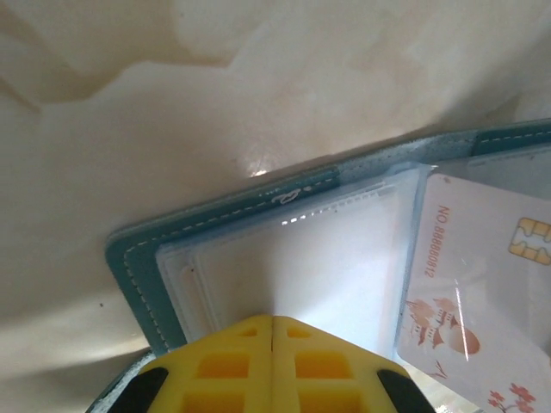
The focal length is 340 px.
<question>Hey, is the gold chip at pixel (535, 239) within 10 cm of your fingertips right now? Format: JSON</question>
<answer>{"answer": true}</answer>
